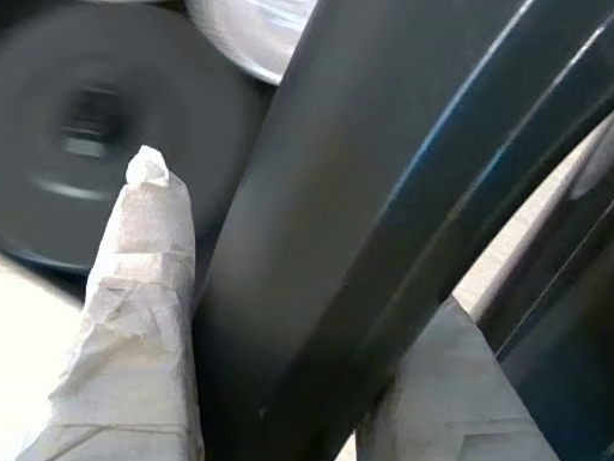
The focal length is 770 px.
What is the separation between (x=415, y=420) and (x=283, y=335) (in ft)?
0.055

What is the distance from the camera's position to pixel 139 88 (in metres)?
0.362

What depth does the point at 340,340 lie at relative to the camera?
8.2cm

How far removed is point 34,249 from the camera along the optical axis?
0.330 m

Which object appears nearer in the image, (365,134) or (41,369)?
(365,134)

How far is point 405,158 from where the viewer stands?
0.071 meters

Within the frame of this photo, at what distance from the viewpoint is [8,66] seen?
365 mm

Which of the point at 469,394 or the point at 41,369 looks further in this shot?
the point at 41,369

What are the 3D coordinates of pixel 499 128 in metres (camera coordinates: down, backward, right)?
(-0.009, -0.068, 0.016)

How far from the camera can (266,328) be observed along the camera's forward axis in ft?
0.282

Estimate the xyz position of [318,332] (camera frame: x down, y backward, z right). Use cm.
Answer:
(1.1, -8.2, 0.1)

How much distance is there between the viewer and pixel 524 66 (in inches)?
2.56

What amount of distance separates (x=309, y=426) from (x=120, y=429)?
0.078 feet

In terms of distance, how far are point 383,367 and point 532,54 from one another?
0.119ft

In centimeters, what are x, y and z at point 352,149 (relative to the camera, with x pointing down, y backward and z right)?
(-0.8, -7.4, 0.4)

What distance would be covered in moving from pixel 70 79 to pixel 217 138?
0.079m

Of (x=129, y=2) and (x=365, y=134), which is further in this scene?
(x=129, y=2)

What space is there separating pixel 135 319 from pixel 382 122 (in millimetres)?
38

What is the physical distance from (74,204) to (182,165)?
52mm

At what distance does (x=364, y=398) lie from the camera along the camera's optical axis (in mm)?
88

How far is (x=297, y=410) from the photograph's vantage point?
0.088 meters
